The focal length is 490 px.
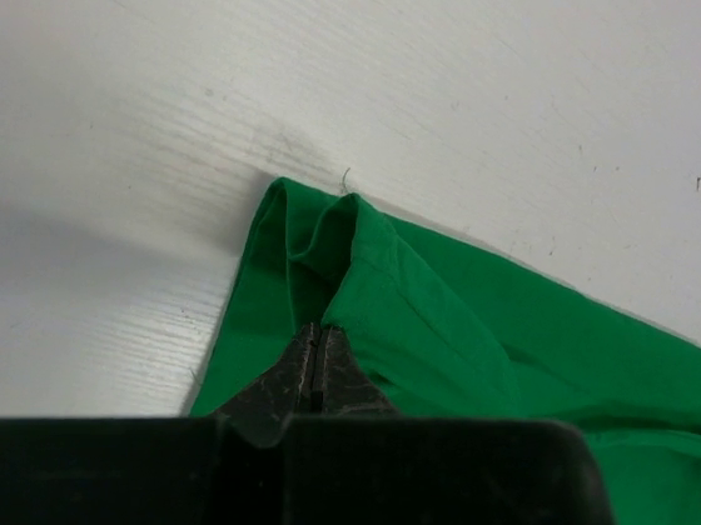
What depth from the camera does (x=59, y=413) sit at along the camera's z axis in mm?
181

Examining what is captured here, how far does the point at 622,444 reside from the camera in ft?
1.22

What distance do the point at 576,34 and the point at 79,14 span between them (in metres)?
0.23

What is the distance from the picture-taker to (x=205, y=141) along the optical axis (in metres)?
0.18

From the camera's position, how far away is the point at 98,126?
0.17 metres

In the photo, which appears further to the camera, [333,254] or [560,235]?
[560,235]

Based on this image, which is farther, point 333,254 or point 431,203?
point 431,203

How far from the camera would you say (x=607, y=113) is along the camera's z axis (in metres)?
0.28

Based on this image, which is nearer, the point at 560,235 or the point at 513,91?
the point at 513,91

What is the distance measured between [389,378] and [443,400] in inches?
1.64

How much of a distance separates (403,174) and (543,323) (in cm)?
13.9

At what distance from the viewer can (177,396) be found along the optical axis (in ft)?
0.66

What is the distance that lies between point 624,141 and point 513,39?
0.11m

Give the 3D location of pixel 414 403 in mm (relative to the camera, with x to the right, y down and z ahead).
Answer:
(32, 70, 242)

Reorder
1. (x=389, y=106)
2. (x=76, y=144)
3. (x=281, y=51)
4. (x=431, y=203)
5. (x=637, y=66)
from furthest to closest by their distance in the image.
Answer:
(x=637, y=66) → (x=431, y=203) → (x=389, y=106) → (x=281, y=51) → (x=76, y=144)

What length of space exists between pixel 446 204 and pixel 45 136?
171 mm

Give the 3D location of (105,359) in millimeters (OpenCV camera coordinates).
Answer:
(-94, 37, 185)

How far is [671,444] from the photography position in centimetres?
40.1

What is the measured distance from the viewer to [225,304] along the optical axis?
0.20m

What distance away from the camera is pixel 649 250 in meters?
0.33

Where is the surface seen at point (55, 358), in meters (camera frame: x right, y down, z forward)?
(-0.109, 0.035, 0.177)

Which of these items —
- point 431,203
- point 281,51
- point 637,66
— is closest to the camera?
point 281,51

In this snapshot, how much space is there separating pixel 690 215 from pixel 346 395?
35.6 centimetres
